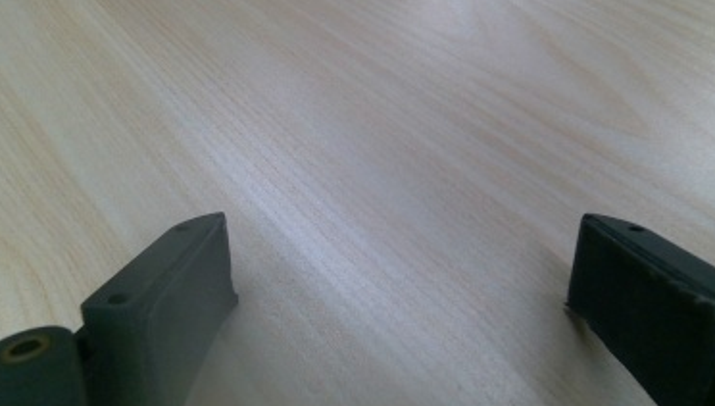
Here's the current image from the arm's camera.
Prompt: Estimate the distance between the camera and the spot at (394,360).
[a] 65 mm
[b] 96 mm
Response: b

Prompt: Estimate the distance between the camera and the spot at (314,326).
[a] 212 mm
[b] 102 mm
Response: b

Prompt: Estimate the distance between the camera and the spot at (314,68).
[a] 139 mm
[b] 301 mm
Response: a

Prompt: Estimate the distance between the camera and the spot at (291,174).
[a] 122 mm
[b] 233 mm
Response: a

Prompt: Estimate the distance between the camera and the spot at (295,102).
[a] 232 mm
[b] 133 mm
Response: b

